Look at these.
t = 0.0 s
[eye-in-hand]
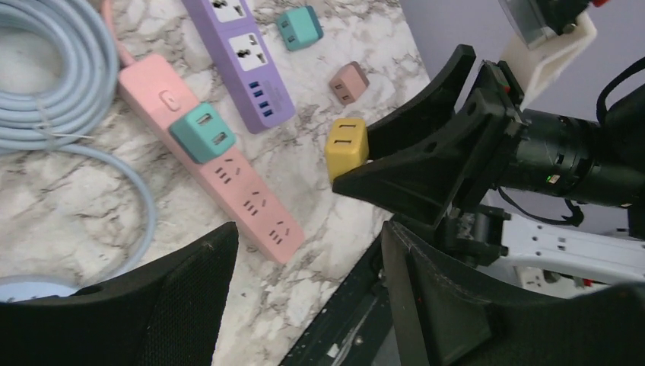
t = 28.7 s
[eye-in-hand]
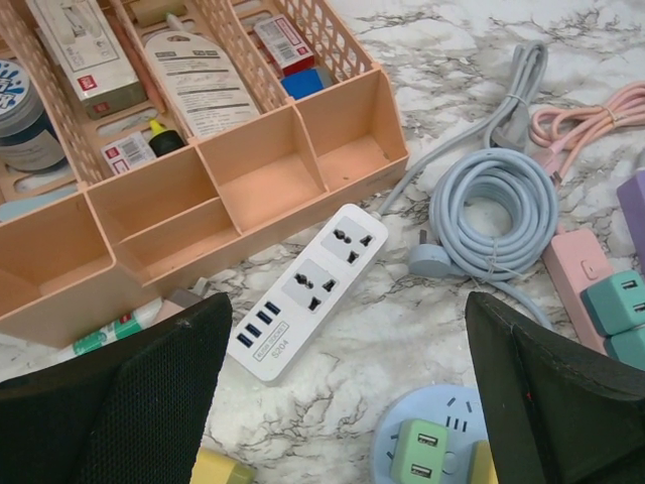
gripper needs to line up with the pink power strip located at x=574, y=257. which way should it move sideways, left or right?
right
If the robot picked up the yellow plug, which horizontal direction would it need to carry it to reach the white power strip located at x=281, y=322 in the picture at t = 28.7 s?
left
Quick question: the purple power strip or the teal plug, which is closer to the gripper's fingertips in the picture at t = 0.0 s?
the teal plug
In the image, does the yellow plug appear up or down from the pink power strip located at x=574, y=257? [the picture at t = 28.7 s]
down
